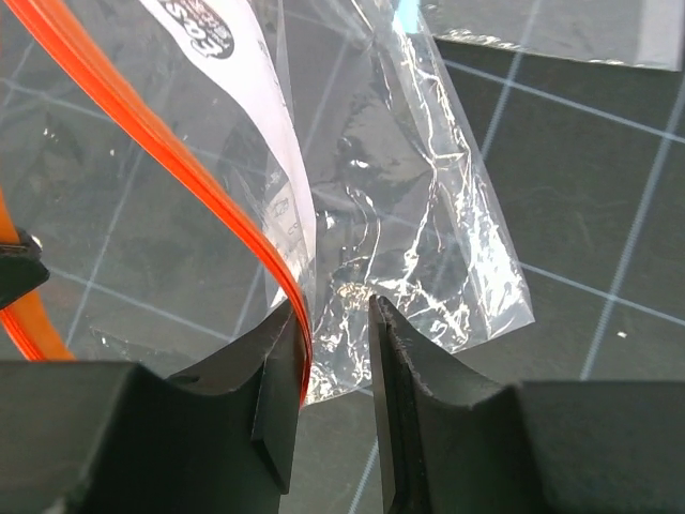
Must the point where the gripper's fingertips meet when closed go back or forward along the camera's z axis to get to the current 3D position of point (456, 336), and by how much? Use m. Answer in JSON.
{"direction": "forward", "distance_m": 0.111}

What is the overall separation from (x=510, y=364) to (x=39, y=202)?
327 millimetres

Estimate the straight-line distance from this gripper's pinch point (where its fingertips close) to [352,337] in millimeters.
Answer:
118

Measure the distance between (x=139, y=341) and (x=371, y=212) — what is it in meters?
0.173

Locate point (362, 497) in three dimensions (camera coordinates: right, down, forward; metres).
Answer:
(0.011, 0.150, 0.259)

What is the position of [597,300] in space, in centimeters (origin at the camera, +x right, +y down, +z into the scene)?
(15.7, 2.7, 25.7)

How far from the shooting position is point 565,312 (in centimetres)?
25.8

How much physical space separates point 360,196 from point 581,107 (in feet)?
0.496

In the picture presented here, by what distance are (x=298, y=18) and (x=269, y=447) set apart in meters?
0.277

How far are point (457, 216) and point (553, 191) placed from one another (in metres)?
0.062

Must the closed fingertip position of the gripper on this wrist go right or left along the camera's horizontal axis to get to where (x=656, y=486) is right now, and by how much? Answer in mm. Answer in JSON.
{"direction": "right", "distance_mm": 25}

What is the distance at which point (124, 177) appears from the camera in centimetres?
27.8

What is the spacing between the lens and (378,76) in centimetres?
27.2

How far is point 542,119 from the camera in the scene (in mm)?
264

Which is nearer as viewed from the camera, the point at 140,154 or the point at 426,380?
the point at 426,380

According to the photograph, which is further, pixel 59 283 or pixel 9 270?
pixel 59 283

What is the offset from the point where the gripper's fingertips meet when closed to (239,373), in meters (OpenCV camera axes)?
(-0.017, 0.004, -0.072)

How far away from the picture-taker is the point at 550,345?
25.7 cm

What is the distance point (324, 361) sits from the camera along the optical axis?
263 millimetres

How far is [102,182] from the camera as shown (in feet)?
0.915

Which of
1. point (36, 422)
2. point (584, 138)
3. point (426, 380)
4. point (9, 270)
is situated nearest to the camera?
point (36, 422)

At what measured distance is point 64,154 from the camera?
28.1 centimetres

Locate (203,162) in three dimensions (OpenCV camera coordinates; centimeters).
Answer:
(-9.2, -6.2, 27.5)

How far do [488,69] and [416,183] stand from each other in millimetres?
88

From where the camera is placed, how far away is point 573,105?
264 millimetres

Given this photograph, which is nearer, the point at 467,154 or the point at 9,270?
the point at 9,270

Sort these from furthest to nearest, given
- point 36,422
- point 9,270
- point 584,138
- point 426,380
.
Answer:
1. point 584,138
2. point 9,270
3. point 426,380
4. point 36,422
